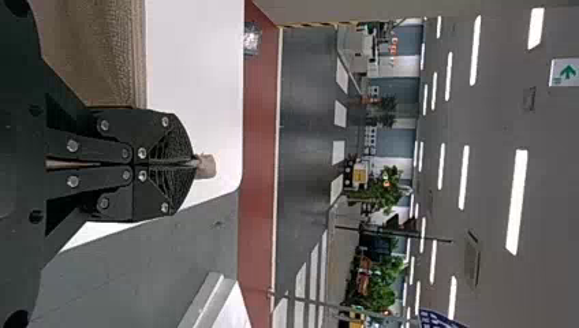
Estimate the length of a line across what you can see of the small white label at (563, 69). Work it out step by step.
Real span ≈ 22.5 cm
Edge pixels: (563, 59), (563, 86)
Span in the image = 86 - 59 = 27 px
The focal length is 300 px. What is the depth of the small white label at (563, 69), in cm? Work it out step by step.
Distance from the camera = focal length · real span / span in the image = 300 · 22.5 / 27 = 250.0 cm
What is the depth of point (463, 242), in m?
5.643
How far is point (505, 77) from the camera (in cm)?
418.1
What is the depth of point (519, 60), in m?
3.779
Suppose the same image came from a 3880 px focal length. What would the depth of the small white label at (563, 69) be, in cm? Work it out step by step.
Distance from the camera = focal length · real span / span in the image = 3880 · 22.5 / 27 = 3233.3 cm
